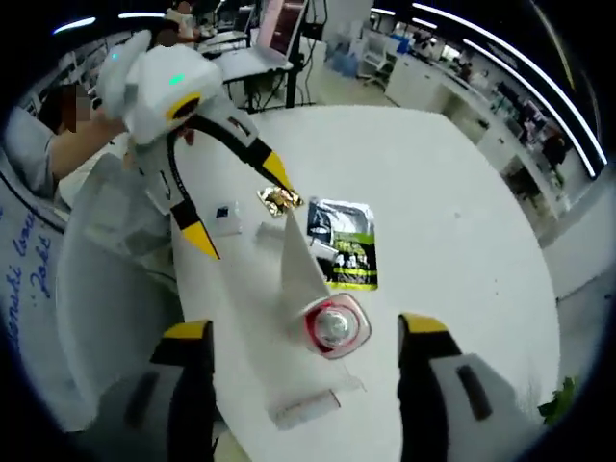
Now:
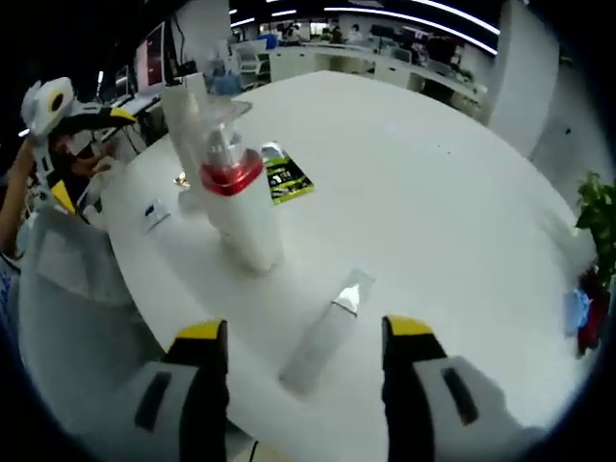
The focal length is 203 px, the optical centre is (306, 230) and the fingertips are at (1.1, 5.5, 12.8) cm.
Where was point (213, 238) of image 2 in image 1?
[272, 286]
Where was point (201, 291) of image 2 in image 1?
[246, 330]
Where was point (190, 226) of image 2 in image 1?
[257, 261]
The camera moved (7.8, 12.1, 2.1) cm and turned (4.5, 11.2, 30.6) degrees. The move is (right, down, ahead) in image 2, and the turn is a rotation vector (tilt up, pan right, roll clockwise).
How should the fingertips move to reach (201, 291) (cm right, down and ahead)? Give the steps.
Same point in image 1: (246, 330)
Lens distortion: too large to triangulate
Depth by eye ≈ 19.7 cm
Right of the camera ≈ -11.6 cm
Down from the camera ≈ 6.8 cm
Offset = (right, down, depth) − fingertips = (-11.6, 6.8, 19.7) − (1.1, 5.5, 12.8) = (-12.7, 1.3, 6.9) cm
Would the fingertips close on that exact spot? no
